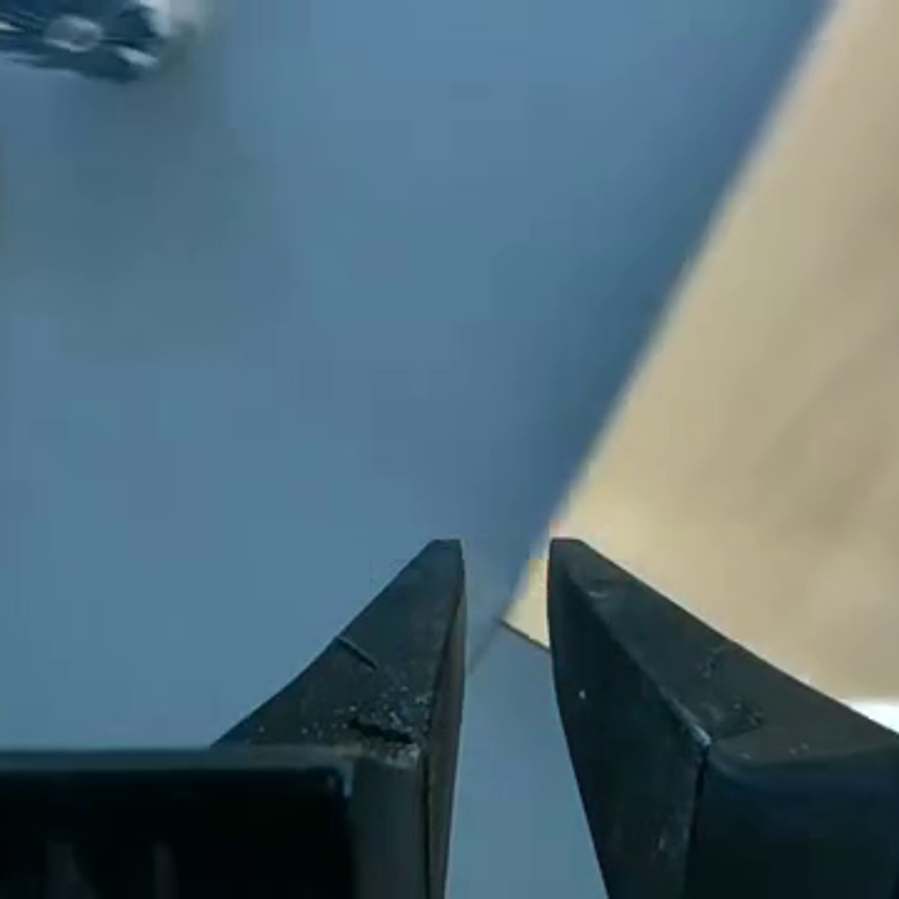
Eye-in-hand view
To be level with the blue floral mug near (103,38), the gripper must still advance 24.9 cm.
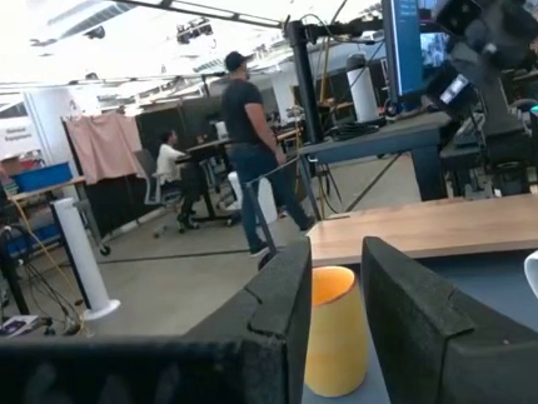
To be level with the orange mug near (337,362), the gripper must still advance 19.4 cm.
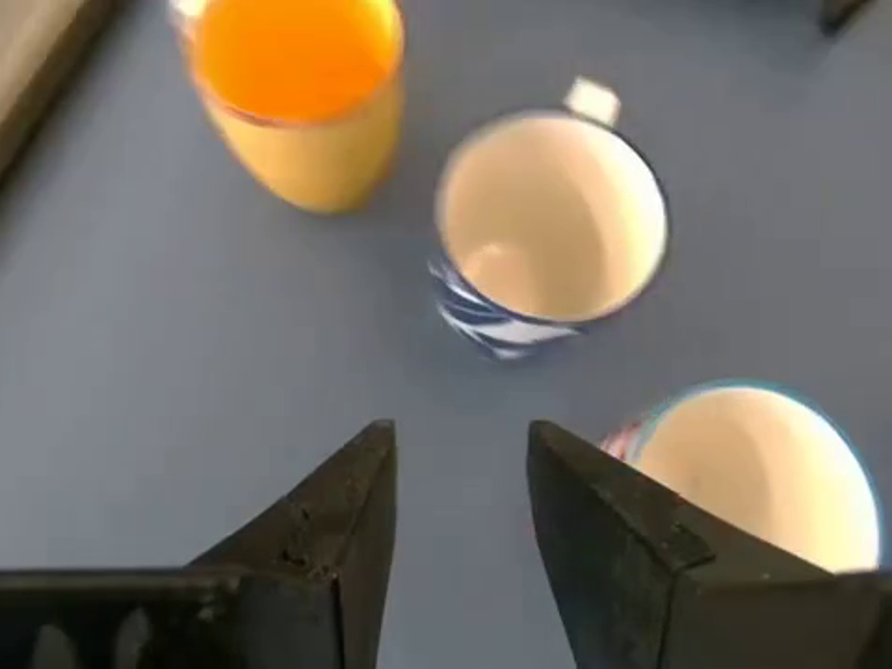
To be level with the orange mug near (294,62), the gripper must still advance 19.8 cm.
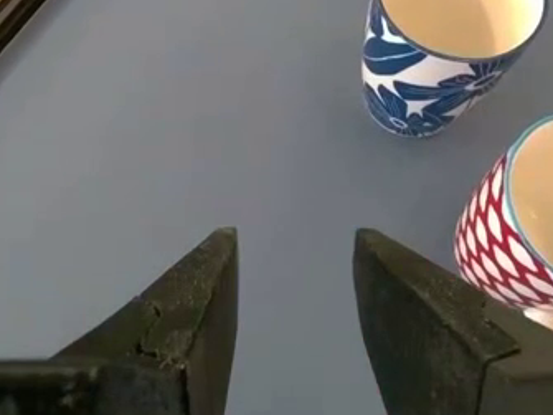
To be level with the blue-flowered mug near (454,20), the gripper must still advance 21.4 cm.
